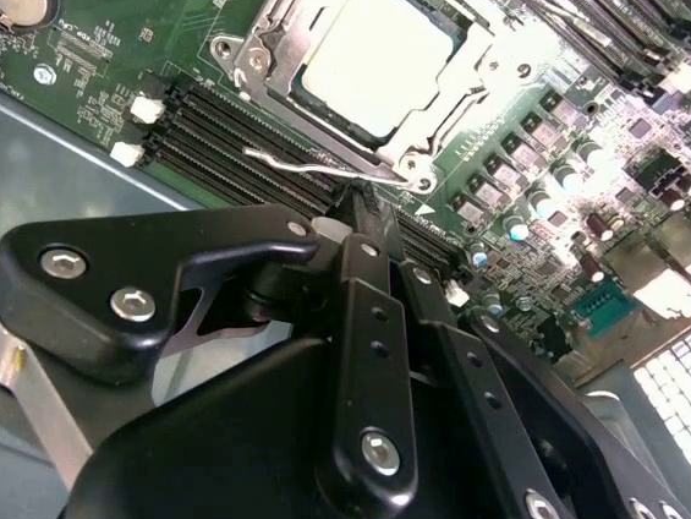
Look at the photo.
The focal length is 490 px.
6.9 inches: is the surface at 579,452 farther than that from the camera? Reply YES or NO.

NO

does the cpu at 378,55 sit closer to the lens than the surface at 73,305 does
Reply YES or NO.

NO

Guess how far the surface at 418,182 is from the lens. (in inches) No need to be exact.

8 inches

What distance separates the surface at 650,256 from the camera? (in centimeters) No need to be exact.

21 centimeters

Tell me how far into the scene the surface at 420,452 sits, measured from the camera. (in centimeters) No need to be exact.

8 centimeters

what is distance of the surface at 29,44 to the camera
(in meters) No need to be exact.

0.17 meters

